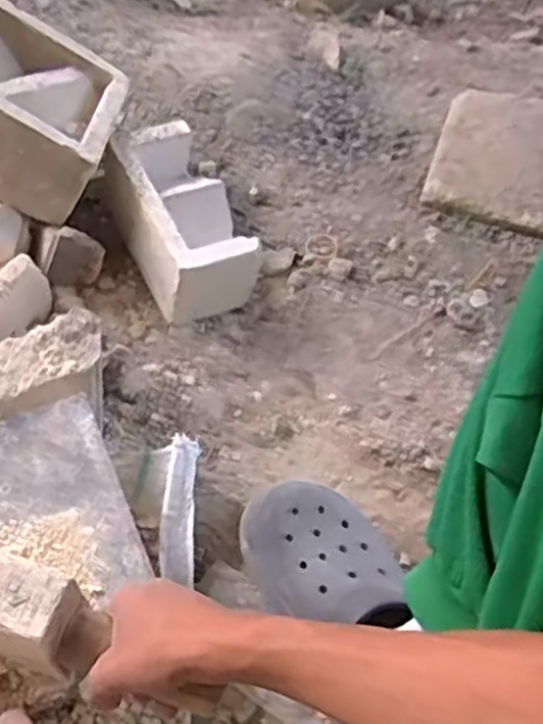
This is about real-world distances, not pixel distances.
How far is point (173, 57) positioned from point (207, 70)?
0.194ft

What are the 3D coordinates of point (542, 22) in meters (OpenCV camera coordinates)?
(0.477, -0.605, 1.504)

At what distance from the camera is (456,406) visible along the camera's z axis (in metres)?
0.84

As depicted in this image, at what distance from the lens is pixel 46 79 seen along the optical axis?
2.664 ft

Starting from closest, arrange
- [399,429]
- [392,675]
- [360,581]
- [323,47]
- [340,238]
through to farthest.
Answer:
[392,675] < [360,581] < [399,429] < [340,238] < [323,47]

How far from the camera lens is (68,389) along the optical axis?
69.7 cm

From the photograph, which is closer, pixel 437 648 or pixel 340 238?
pixel 437 648

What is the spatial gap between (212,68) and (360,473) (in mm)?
583

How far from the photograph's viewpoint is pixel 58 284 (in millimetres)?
833

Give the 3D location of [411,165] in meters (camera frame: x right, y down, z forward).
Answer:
(0.171, -0.244, 1.021)

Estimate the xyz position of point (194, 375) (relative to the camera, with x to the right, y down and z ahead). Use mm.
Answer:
(-85, 15, 825)

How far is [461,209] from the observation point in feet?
3.13

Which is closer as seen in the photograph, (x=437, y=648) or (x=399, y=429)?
(x=437, y=648)

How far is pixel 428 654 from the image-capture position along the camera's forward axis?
0.40 metres

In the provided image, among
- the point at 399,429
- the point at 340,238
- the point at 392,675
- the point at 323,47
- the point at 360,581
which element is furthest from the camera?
the point at 323,47

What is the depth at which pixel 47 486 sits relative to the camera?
0.64 m

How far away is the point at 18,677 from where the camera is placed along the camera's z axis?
557 millimetres

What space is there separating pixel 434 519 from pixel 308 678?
16.2 centimetres

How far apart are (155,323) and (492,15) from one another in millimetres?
1082

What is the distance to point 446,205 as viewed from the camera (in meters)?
0.96

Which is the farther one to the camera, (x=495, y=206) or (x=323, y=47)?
(x=323, y=47)

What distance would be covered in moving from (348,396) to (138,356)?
0.757 feet

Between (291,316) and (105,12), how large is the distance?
1.831ft
